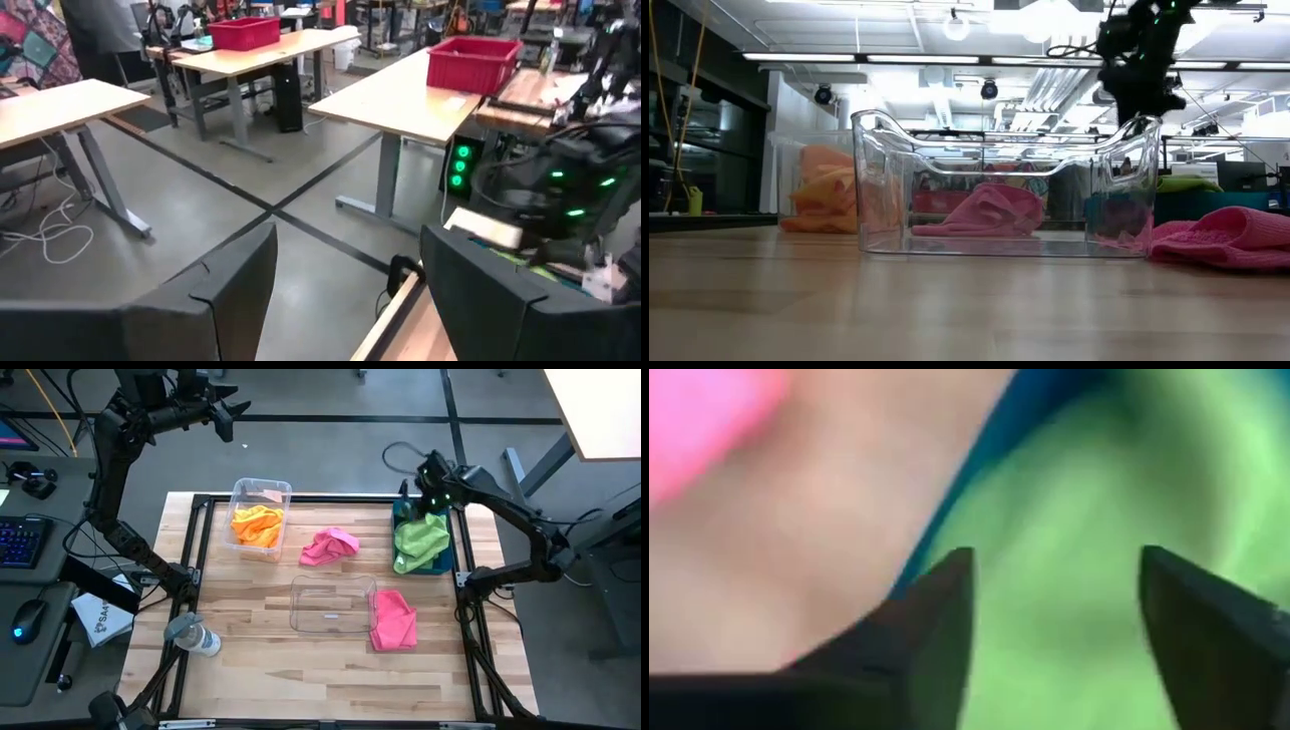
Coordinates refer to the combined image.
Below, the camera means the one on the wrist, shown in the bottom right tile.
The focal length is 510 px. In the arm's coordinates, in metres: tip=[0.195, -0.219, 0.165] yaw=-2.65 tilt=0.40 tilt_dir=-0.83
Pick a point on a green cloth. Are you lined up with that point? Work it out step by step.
Green cloth: at (1133, 512)
Spot straight below the gripper: (1066, 524)
Gap right in the image ~ 0.036 m
Gap up in the image ~ 0.007 m
Image right, in the arm's axes = (cos(yaw), sin(yaw)) = (cos(-2.65), sin(-2.65)) = (-0.882, -0.472)
Image up, in the arm's axes = (-sin(yaw), cos(yaw)) = (0.472, -0.882)
Move = gap right * image right + gap up * image up = 0.036 * (-0.882, -0.472) + 0.007 * (0.472, -0.882) = (-0.028, -0.023) m
Target = tip + move = (0.195, -0.219) + (-0.028, -0.023) = (0.167, -0.242) m
Distance to move = sqrt((-0.028)**2 + (-0.023)**2) = 0.036 m
Lined up (within 0.02 m)? 0.036 >= 0.02, so no
